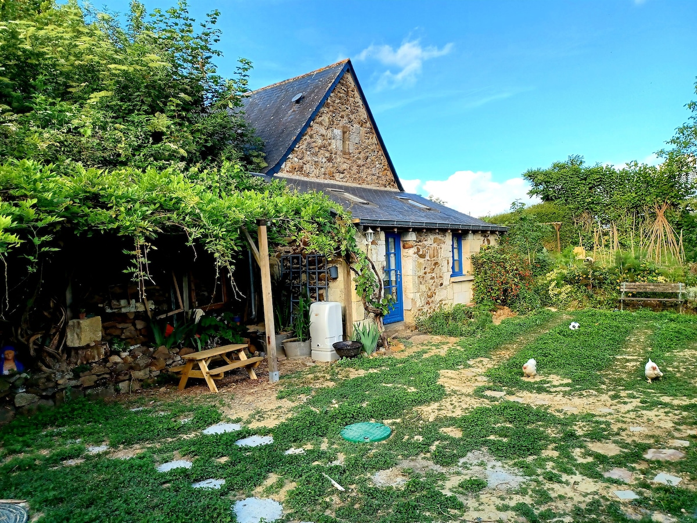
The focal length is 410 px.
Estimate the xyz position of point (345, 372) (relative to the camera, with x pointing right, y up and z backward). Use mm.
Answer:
(-39, -1640, -6117)

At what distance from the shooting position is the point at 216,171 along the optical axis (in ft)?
23.5

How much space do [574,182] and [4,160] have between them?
16.9 m

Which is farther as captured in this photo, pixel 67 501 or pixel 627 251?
pixel 627 251

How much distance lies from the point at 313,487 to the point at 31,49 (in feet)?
26.0

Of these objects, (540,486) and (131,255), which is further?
(131,255)

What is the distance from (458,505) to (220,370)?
375cm

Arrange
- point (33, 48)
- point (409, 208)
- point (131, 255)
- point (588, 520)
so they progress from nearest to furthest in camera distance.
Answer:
point (588, 520) < point (131, 255) < point (33, 48) < point (409, 208)

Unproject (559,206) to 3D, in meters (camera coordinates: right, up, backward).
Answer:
(8.05, 2.10, -15.86)

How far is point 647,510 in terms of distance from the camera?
2.52m

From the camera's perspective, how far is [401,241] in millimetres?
9031

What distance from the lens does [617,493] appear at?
2723 millimetres

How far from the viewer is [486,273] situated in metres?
10.6

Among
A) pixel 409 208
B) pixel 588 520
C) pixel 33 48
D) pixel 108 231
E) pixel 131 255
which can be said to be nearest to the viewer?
pixel 588 520

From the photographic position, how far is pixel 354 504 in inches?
107

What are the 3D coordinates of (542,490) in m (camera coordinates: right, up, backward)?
(1.31, -1.55, -2.81)

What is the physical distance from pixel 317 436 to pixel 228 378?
8.86ft

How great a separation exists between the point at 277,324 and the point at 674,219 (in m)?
12.7

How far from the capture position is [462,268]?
10812 mm

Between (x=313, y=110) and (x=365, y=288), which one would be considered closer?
(x=365, y=288)

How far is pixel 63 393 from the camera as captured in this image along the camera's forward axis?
16.1ft

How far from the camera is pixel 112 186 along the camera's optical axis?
13.7 feet

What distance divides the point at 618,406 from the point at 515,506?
2.50 metres
